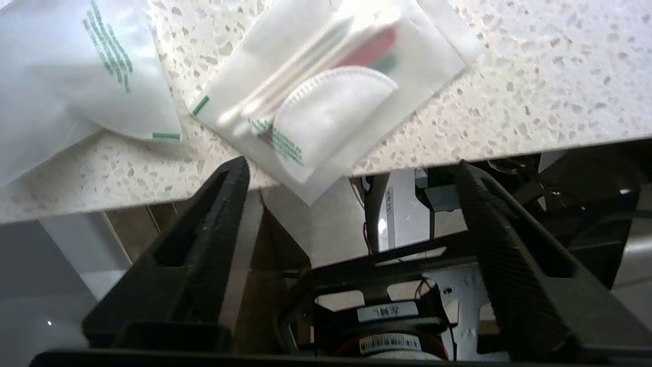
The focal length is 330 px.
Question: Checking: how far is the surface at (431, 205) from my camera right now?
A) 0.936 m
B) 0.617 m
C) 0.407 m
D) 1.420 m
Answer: A) 0.936 m

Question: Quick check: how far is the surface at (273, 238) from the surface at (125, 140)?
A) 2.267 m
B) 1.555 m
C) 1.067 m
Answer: C) 1.067 m

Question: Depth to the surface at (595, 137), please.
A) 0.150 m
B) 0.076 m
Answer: A) 0.150 m

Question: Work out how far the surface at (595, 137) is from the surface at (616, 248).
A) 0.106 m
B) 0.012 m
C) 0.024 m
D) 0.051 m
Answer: A) 0.106 m

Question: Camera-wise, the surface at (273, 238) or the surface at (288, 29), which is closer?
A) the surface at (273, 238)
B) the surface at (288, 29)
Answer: B) the surface at (288, 29)

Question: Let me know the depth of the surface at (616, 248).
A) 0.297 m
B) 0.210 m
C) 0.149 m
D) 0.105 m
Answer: B) 0.210 m

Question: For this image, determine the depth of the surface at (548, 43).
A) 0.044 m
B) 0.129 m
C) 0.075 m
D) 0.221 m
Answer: B) 0.129 m

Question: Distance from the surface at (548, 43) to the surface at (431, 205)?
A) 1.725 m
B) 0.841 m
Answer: B) 0.841 m

